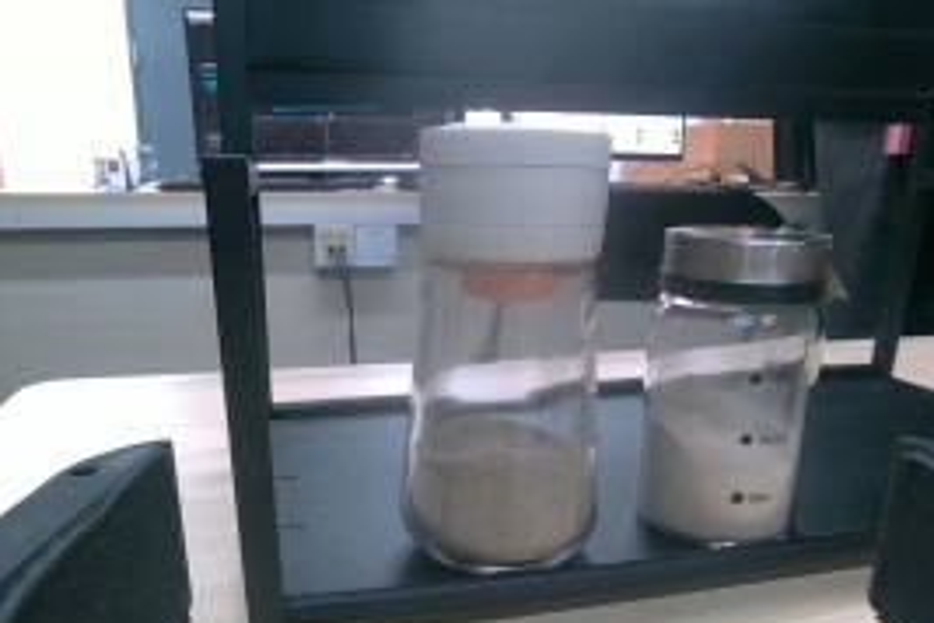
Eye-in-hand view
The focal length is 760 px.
In the real world, how wide is the steel-lidded jar at (732, 383), in millimetres? Roughly is fine. Answer in JSON. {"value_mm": 66}
In this picture, how far from the camera is the steel-lidded jar at (732, 383), in millimetres? Roughly is fine. Answer in JSON. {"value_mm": 296}
Could you tell me how long the steel-lidded jar at (732, 383) is in the real world, in millimetres? Roughly is fine. Answer in JSON. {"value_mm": 128}
